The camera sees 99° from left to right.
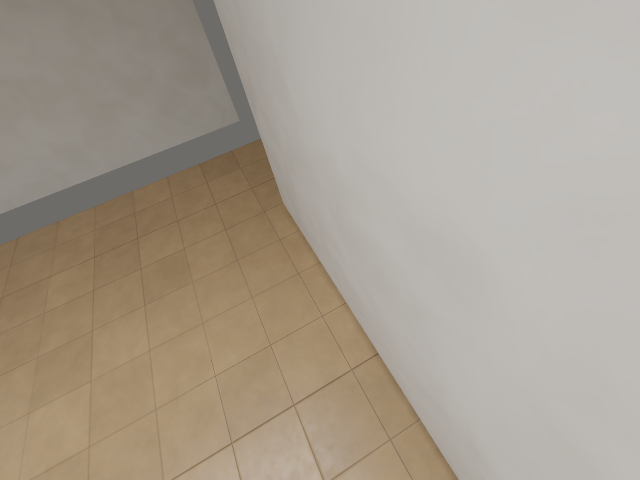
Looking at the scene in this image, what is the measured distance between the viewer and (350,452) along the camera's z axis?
146.2cm

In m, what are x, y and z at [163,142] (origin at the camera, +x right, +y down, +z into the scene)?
(-1.990, -1.240, 3.454)

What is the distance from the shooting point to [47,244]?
275.5 centimetres

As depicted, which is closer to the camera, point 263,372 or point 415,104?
point 415,104

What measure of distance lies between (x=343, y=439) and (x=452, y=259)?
1427mm

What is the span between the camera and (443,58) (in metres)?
0.37

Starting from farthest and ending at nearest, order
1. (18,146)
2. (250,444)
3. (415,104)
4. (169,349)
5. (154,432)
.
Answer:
1. (18,146)
2. (169,349)
3. (154,432)
4. (250,444)
5. (415,104)

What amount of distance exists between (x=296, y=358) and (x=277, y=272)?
0.69 meters

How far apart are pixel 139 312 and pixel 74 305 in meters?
0.64

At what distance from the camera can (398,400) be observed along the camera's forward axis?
1.57m

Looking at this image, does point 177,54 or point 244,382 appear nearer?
point 244,382

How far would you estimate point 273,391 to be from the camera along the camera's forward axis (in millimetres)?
1686

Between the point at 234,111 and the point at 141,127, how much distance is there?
3.663ft

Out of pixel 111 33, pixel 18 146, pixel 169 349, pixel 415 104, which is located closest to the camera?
pixel 415 104

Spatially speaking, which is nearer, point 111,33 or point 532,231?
point 532,231

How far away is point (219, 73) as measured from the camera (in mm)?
3222

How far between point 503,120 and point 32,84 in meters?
3.95

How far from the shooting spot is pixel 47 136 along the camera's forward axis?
9.486 feet

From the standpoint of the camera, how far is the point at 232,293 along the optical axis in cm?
213.5

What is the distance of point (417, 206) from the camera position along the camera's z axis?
1.913ft

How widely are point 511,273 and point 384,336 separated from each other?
1052 millimetres

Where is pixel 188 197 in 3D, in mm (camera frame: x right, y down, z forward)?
(-1402, -453, 2897)

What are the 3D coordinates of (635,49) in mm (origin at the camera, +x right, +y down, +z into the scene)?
(246, -149, 212)
